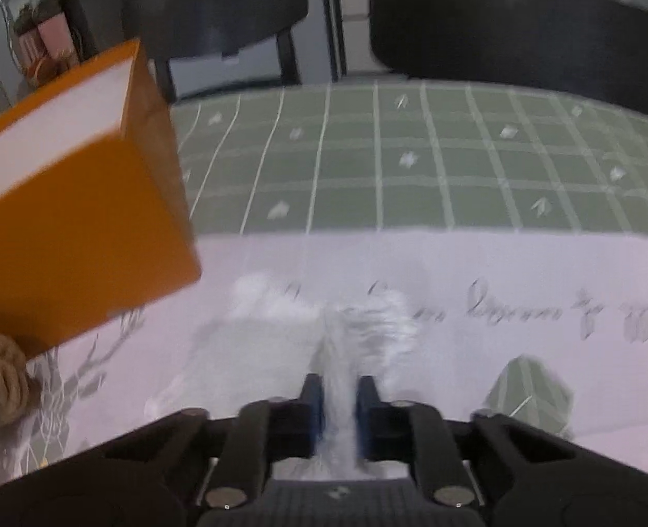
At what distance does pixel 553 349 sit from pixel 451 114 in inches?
9.06

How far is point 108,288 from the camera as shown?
0.207 m

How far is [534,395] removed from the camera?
163mm

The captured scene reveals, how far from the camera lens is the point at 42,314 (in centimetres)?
19.5

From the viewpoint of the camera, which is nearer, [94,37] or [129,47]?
[129,47]

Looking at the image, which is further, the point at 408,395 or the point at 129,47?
the point at 129,47

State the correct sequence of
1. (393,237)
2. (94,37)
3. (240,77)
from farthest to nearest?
1. (94,37)
2. (240,77)
3. (393,237)

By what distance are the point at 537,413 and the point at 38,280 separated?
0.275m

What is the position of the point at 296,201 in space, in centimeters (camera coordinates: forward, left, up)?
(27.2, 1.9, 4.4)

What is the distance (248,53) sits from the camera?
1572 millimetres

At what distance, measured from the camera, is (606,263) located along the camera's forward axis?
0.203 meters

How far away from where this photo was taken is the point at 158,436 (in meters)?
0.075

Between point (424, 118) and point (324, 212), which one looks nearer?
point (324, 212)

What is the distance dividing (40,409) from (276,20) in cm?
76.2

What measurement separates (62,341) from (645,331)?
1.225 feet

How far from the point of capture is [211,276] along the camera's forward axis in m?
0.240

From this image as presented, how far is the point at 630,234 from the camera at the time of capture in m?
0.215

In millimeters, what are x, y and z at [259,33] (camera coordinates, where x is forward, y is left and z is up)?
(689, 135, 473)

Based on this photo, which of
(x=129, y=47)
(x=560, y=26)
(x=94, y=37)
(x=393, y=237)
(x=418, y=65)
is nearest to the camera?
(x=393, y=237)

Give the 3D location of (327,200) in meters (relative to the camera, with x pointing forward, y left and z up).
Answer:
(0.268, -0.002, 0.044)

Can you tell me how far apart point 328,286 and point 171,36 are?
0.745m

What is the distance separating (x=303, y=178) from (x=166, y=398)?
18.1 cm

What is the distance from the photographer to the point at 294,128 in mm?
334
